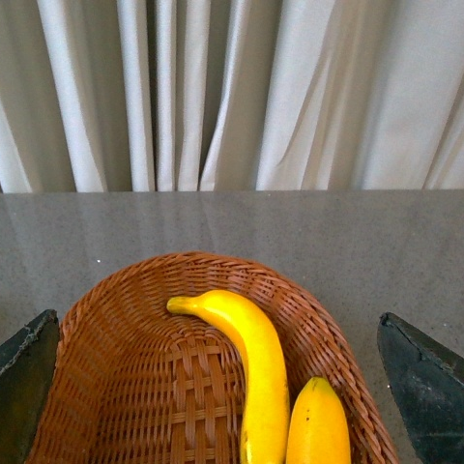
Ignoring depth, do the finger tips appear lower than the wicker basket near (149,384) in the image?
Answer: Nope.
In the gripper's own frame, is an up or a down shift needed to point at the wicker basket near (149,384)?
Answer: Down.
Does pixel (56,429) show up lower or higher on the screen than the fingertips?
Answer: Lower.
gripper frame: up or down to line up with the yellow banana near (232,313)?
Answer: Down.
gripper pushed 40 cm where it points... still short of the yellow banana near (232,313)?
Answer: Nope.
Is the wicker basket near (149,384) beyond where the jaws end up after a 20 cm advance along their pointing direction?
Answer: Nope.
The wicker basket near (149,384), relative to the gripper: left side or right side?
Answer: left
